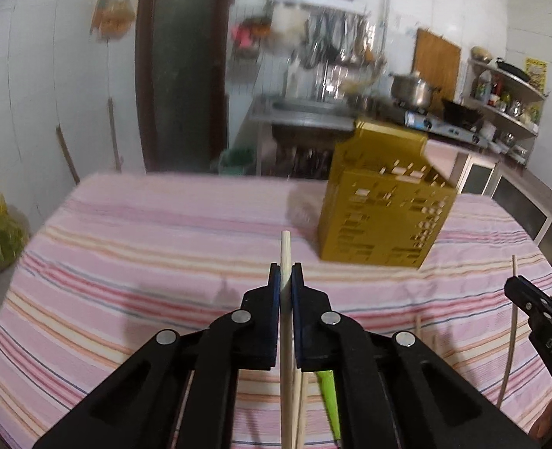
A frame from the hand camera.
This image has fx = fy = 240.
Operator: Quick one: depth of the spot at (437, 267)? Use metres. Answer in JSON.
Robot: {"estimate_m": 0.290}
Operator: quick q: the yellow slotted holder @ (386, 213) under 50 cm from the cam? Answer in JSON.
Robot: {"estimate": true}
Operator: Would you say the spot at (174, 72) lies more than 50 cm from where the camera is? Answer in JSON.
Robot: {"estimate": true}
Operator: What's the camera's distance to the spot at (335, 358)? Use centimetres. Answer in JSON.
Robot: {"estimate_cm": 6.2}
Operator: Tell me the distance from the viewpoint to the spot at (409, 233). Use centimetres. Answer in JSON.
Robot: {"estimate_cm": 26.3}
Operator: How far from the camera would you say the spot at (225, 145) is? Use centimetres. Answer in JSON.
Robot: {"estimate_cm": 153.8}
